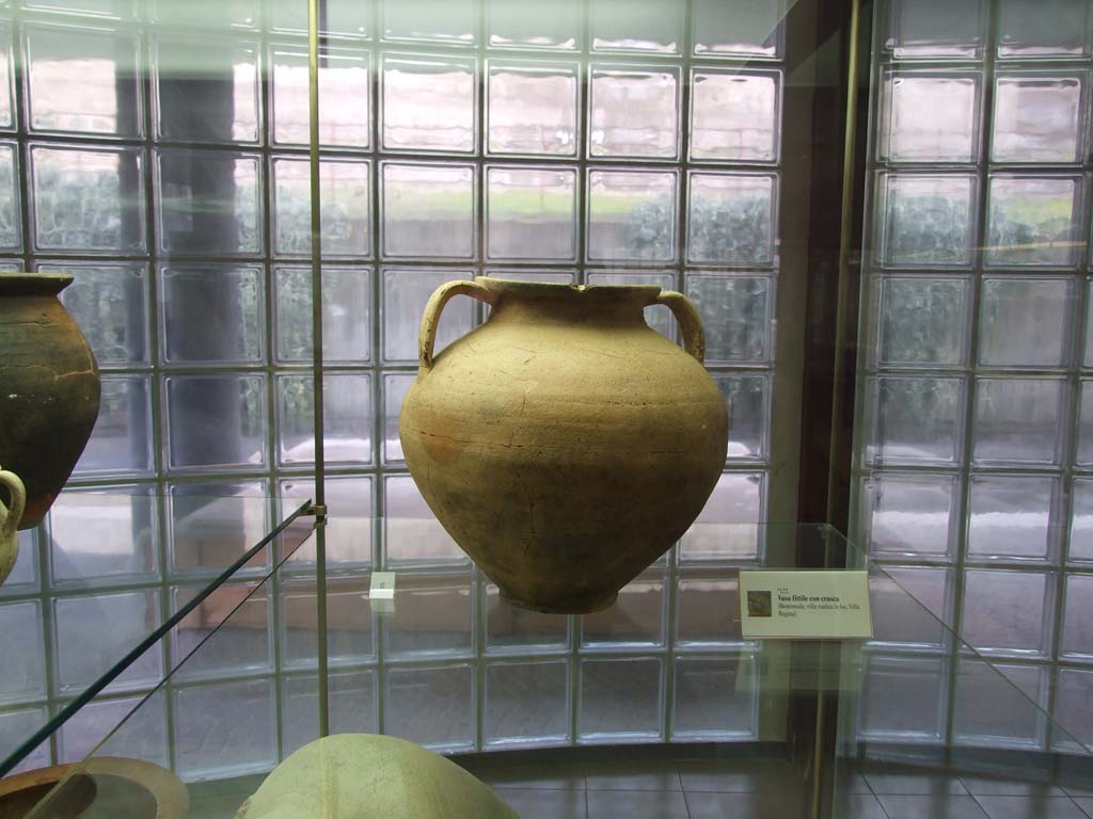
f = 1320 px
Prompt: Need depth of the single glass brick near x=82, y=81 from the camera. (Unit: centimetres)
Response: ~215.5 centimetres

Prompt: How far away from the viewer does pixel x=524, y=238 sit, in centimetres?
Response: ~214.2 centimetres

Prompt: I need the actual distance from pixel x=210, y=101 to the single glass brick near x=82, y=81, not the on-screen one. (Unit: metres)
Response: ~0.208 metres

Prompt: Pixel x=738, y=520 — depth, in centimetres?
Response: ~224.7 centimetres

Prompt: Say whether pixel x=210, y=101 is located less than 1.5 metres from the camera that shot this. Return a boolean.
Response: False

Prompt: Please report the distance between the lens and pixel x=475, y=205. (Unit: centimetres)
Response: ~213.7 centimetres

